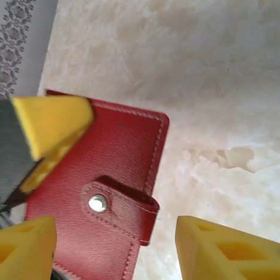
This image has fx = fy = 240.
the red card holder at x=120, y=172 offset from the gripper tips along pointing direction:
35 mm
